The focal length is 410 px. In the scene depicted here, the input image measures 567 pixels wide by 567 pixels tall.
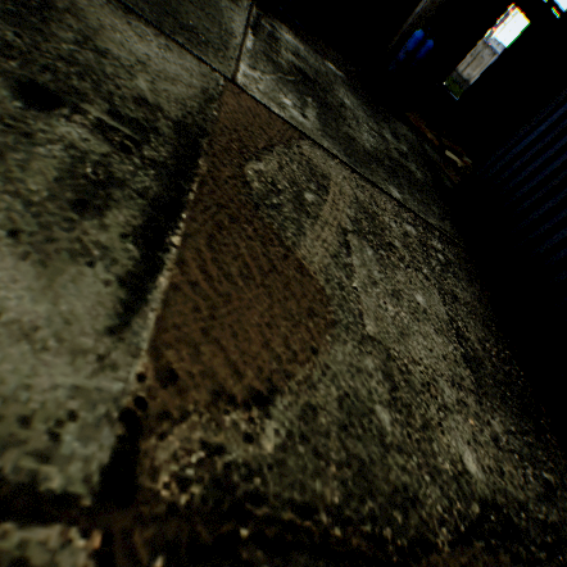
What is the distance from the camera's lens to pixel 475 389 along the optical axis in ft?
11.7

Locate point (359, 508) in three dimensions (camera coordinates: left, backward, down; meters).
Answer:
(-0.40, -2.02, 1.16)

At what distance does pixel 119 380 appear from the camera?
68.4 inches

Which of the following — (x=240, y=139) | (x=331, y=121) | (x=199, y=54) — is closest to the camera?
(x=240, y=139)

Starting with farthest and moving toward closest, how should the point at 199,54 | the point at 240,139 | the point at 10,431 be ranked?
1. the point at 199,54
2. the point at 240,139
3. the point at 10,431

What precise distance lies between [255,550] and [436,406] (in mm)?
1934

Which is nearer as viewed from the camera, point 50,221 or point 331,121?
point 50,221

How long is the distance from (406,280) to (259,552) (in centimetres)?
307

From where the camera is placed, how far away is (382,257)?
414 centimetres

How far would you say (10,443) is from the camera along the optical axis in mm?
1376

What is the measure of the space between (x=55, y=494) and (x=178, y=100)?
320 centimetres

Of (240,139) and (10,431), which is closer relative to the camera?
(10,431)

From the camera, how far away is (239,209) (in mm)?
3119

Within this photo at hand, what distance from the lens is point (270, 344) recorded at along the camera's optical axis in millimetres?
2404

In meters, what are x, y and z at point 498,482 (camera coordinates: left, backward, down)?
(-1.59, -2.88, 1.47)

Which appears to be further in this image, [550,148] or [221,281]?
[550,148]

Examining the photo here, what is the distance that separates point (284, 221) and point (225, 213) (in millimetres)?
602

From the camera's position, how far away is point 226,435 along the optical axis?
6.09 ft

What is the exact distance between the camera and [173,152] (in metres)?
3.08

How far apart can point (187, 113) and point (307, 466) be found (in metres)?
2.96

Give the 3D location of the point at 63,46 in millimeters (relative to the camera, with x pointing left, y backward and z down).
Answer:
(1555, -3094, -1666)

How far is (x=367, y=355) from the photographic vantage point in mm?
2912

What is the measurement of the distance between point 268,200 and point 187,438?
87.0 inches
